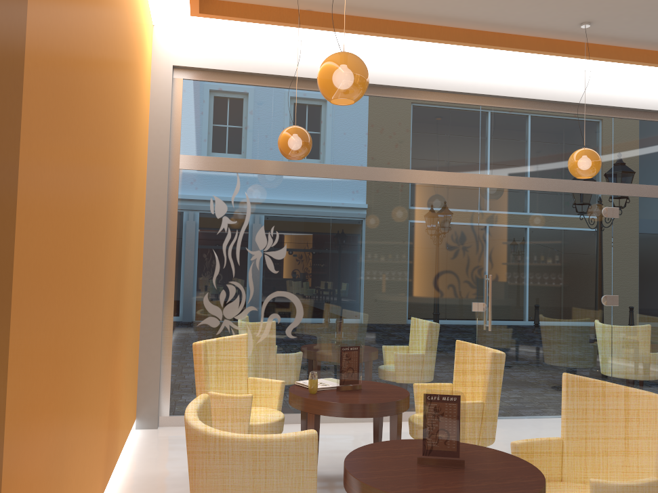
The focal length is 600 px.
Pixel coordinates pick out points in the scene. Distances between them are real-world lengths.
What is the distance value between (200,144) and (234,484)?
14.6 ft

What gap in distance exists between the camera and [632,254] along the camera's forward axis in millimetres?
6914

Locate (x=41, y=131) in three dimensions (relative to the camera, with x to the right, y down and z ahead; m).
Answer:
(-0.97, -0.39, 2.02)

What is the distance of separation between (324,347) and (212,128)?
2.47 meters

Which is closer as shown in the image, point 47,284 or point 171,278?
point 47,284

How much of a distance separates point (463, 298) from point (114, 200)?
3.98m

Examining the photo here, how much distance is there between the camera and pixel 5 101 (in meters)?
1.64

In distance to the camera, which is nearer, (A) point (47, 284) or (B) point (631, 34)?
(A) point (47, 284)

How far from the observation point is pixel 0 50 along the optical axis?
5.22ft

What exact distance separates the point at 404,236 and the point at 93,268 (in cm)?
382

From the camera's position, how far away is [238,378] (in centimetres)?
475

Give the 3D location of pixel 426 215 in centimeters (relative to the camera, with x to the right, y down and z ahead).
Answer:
(104, -34, 641)

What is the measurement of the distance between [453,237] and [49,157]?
4919 mm

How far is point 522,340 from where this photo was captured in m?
6.59

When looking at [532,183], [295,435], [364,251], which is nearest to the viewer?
[295,435]

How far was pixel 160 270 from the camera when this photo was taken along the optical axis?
5734 millimetres

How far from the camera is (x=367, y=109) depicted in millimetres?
6313

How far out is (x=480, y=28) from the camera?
5.98 meters

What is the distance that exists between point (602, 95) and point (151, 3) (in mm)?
4915

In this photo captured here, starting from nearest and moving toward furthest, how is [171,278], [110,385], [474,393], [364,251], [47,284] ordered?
[47,284] < [110,385] < [474,393] < [171,278] < [364,251]

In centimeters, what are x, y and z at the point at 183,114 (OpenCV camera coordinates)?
(-143, -130, 592)

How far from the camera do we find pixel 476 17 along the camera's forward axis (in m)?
5.75

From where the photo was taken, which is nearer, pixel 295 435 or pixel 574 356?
pixel 295 435
